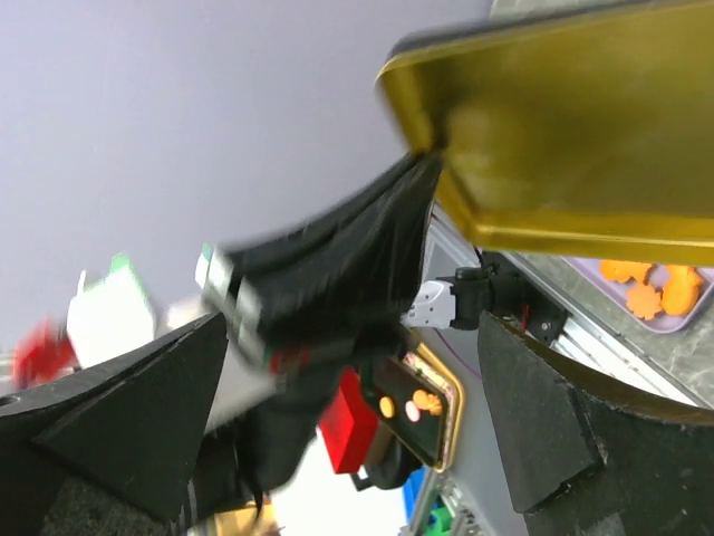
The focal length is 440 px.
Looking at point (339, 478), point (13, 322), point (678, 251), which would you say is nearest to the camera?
point (678, 251)

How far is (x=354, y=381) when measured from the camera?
1208 mm

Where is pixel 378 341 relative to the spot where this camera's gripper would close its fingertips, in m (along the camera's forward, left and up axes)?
(0.078, -0.012, -0.021)

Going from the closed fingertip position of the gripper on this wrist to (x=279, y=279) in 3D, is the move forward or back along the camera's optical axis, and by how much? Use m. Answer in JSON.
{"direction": "forward", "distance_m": 0.043}

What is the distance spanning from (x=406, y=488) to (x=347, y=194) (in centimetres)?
82.4

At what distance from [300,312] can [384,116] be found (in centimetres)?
65.7

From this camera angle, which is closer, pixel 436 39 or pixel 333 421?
pixel 436 39

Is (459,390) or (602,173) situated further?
(459,390)

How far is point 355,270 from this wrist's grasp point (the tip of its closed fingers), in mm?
57

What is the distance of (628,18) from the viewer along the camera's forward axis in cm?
13.4

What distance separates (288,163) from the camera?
754 millimetres

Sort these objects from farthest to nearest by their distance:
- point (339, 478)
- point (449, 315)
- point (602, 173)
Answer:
point (339, 478), point (449, 315), point (602, 173)

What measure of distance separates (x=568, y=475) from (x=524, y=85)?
146mm

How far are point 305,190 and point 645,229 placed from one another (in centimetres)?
62.4

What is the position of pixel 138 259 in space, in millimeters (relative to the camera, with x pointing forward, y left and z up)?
(746, 388, 10)

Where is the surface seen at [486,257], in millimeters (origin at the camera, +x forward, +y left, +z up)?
(757, -209, 14)

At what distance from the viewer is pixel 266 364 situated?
0.572 ft

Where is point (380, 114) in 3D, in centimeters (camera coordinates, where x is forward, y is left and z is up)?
(76.9, -2.7, 26.5)

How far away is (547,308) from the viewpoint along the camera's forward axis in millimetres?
638

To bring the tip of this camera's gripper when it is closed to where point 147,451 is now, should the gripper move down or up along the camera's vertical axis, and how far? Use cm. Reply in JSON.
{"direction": "down", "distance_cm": 2.3}

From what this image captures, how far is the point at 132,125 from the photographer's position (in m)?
0.641

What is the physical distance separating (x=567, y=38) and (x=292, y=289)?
0.454 feet

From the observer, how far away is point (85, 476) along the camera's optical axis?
0.247 ft

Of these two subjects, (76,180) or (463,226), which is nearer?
(463,226)

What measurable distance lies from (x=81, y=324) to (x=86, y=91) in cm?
59.0

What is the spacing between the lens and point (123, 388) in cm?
8.6

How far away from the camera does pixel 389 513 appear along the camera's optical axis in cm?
126.7
